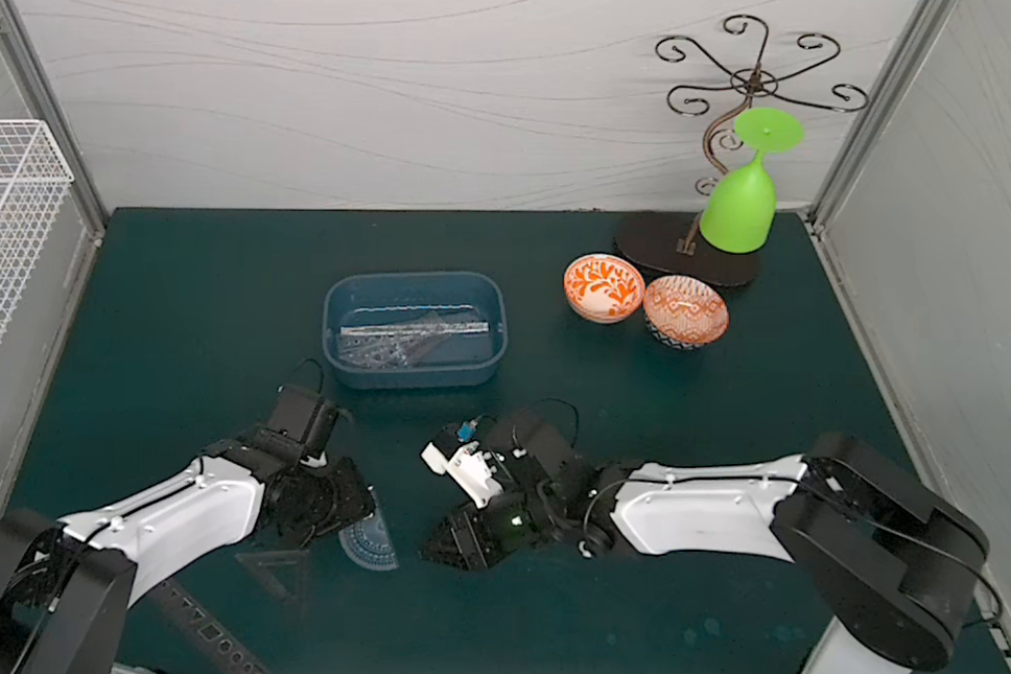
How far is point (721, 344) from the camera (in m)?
1.025
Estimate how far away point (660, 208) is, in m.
1.267
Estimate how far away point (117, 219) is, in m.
1.242
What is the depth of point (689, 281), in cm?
108.4
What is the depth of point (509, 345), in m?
0.997
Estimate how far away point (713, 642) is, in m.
0.832
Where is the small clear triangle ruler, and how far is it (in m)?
(291, 582), 0.868 m
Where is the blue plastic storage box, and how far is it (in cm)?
(381, 329), 108.0 cm
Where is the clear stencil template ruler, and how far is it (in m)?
(396, 346), 1.064 m
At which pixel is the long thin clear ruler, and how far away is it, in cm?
(402, 329), 107.7 cm
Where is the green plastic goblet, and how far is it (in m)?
(741, 210), 0.928 m
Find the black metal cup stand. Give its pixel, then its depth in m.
(671, 247), 1.173 m
